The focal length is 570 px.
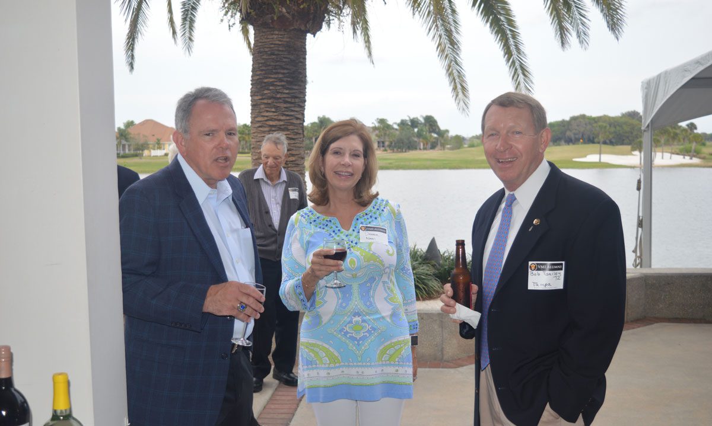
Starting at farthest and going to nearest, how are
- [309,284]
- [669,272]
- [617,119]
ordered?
[617,119] → [669,272] → [309,284]

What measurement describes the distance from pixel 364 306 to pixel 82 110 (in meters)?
1.54

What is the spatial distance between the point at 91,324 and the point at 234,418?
1.04 m

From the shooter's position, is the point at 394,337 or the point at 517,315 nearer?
the point at 517,315

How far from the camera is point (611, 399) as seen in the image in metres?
4.66

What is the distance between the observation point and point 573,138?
13.3 metres

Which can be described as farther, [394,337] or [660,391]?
[660,391]

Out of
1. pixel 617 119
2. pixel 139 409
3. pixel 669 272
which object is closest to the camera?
pixel 139 409

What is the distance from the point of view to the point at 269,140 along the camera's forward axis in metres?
5.05

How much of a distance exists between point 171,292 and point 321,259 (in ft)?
1.88

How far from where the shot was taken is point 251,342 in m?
2.35

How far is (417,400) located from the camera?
4.68 meters

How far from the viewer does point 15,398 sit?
50.0 inches

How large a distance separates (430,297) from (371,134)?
3.37 meters

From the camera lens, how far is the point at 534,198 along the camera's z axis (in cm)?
228

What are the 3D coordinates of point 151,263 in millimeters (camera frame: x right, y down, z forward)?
(-721, 180, 2025)

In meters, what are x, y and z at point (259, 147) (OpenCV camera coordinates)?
(-1.14, -0.78, 6.77)

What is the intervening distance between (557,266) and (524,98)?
0.70 meters

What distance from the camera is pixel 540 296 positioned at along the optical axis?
2.12 metres

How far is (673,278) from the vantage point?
6.63m

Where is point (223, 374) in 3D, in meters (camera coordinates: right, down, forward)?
(-0.49, 0.60, 2.12)

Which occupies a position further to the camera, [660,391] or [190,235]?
[660,391]

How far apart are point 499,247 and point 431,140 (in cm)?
1191
